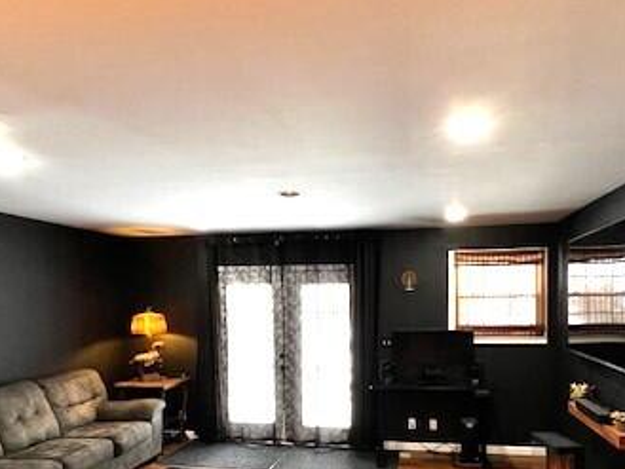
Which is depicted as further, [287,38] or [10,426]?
[10,426]

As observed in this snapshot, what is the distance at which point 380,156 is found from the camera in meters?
2.70

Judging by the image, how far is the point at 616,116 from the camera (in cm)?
215

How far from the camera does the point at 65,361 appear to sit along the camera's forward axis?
4862 mm

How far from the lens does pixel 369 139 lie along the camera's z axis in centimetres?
241

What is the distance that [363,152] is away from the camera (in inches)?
103

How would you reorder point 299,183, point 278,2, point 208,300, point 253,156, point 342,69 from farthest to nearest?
point 208,300 → point 299,183 → point 253,156 → point 342,69 → point 278,2

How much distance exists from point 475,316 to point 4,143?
446cm

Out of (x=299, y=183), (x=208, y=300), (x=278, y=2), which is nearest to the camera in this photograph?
(x=278, y=2)

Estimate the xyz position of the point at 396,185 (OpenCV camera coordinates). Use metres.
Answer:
(0.59, -0.30, 3.38)

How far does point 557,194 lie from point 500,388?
224cm

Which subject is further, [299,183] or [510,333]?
[510,333]

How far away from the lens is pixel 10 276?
440cm

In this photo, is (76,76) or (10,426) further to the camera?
(10,426)

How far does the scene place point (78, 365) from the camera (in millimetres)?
5030

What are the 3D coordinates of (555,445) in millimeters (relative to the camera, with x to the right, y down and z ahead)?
(1869, 1621, 3344)

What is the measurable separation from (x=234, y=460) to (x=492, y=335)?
10.2 feet

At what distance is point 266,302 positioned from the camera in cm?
556

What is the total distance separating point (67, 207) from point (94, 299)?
1621mm

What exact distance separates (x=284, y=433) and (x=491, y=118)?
14.2ft

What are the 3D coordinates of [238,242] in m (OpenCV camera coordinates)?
(-0.84, 0.15, 5.60)

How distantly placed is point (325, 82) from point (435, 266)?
150 inches

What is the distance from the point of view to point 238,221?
483 cm
